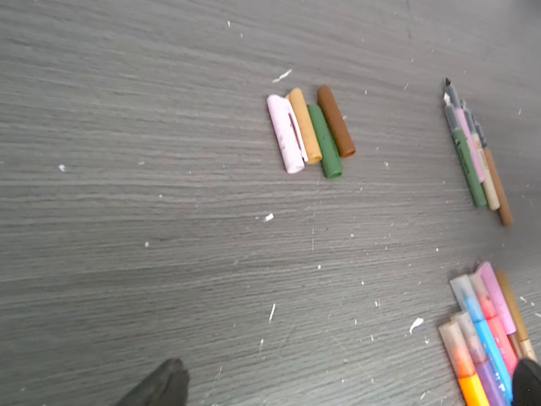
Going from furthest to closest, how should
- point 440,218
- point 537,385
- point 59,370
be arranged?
point 440,218, point 59,370, point 537,385

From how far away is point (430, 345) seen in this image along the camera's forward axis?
0.241 m

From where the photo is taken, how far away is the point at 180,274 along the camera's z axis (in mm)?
211

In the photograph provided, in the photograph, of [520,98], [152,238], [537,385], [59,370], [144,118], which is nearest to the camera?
[537,385]

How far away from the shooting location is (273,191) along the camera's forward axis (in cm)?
24.7

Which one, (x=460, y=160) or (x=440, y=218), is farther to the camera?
(x=460, y=160)

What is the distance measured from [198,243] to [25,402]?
0.309ft

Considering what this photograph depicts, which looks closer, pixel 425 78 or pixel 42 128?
pixel 42 128

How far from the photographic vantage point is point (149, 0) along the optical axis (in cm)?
26.8

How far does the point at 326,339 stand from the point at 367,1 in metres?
0.336

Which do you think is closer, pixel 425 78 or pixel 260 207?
pixel 260 207

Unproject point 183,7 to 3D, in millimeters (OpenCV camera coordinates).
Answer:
(-64, -142, 276)

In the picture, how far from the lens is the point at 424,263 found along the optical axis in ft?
0.867

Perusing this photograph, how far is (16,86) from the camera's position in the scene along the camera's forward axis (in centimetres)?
22.2

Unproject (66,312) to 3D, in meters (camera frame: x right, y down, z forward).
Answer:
(-0.095, 0.049, 0.193)

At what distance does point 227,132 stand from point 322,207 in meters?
0.085

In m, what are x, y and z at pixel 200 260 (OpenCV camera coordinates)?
(-0.039, 0.031, 0.217)

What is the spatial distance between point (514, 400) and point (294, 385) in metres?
0.143

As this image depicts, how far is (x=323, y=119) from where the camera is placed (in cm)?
26.8

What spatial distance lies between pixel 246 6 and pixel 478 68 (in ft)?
1.021

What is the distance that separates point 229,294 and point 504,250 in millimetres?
269

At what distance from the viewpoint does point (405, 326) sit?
24.0 centimetres

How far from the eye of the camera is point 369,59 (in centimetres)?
32.7
